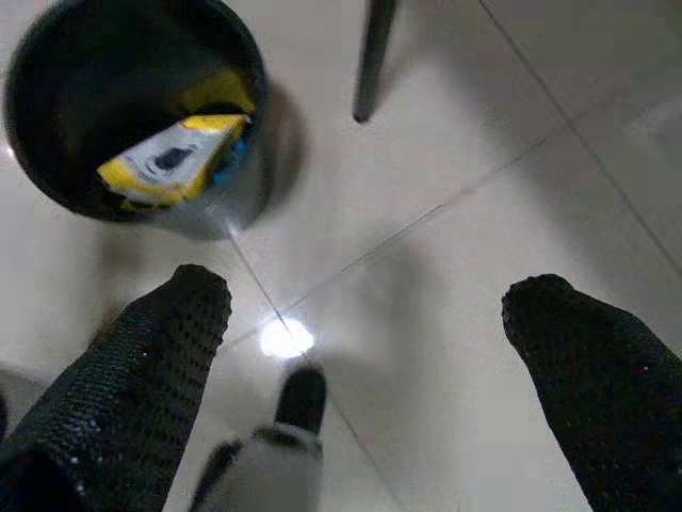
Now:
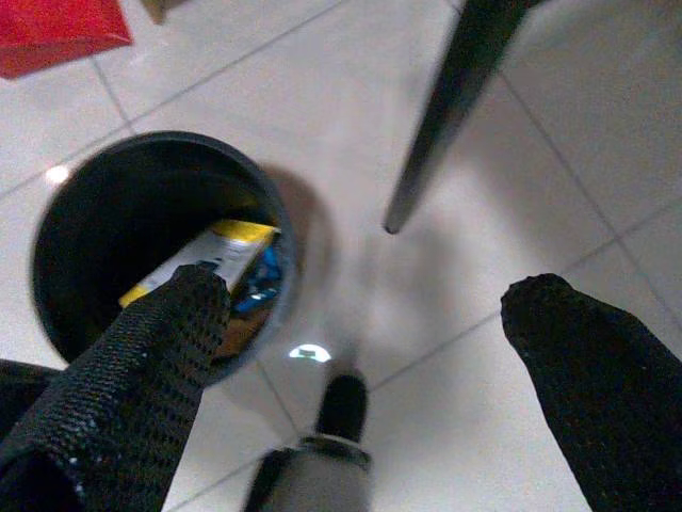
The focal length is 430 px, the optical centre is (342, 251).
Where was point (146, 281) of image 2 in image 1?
[122, 156]
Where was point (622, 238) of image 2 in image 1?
[575, 122]
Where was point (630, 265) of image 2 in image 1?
[584, 145]
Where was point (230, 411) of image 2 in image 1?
hidden
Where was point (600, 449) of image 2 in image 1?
on the gripper
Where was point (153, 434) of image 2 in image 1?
on the gripper
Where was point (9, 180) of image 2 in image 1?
out of view
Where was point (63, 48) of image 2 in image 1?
out of view
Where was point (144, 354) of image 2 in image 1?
on the gripper
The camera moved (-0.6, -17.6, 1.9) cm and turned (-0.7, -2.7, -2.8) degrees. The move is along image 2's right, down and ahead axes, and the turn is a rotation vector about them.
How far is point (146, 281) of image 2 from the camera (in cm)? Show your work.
Same point in image 1: (122, 156)
Lens distortion: small
With the camera's turn undone = (122, 156) rotated by (0.7, 2.7, 2.8) degrees = (151, 143)
Shift in y = 143 - 281 = -138 px
Pixels from centre = 143 - 251 = -108 px
Depth = (focal length * move down - pixels from centre * move ahead) / shift = (430 * (-17.6) - (-108) * 1.9) / (-138) = (-7568 - (-205.2)) / (-138) = -7362.8 / (-138) = 53.4 cm
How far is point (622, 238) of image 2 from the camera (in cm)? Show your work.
Same point in image 1: (575, 122)
Lens distortion: small
With the camera's turn undone = (575, 122) rotated by (0.7, 2.7, 2.8) degrees = (609, 125)
Shift in y = 125 - 238 = -113 px
Pixels from centre = 125 - 251 = -126 px
Depth = (focal length * move down - pixels from centre * move ahead) / shift = (430 * (-17.6) - (-126) * 1.9) / (-113) = (-7568 - (-239.4)) / (-113) = -7328.6 / (-113) = 64.9 cm
